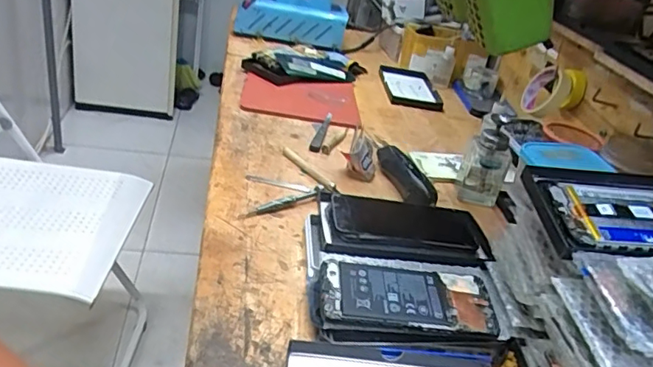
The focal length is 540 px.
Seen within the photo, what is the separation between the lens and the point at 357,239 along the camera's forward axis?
0.56m

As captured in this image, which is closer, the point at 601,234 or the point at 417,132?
the point at 601,234

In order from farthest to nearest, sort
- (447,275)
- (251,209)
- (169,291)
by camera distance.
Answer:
(169,291)
(251,209)
(447,275)

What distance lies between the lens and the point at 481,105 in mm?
1070

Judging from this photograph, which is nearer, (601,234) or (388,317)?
(601,234)

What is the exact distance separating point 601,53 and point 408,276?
18.13 inches

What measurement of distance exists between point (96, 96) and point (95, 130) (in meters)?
0.12

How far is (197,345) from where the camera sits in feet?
1.45

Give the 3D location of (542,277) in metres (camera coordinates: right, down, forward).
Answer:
(0.191, 0.083, 0.478)

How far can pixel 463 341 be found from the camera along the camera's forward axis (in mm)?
478

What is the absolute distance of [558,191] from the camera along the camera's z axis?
0.46 m

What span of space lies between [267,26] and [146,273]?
76.3 centimetres

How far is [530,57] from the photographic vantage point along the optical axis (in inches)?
37.88

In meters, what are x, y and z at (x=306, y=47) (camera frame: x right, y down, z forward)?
(-0.038, -0.263, 1.041)

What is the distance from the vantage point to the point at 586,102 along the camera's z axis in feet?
2.67

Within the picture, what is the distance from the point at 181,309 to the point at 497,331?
1049 mm

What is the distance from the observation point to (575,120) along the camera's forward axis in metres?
0.81

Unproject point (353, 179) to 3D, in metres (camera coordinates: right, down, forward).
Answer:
(0.037, -0.006, 0.732)

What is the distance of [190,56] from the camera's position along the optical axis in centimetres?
218.1

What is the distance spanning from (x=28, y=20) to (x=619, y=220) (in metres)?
1.58

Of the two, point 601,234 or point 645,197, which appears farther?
point 645,197

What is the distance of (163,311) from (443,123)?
0.85m

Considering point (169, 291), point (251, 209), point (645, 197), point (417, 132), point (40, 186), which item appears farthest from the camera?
point (169, 291)
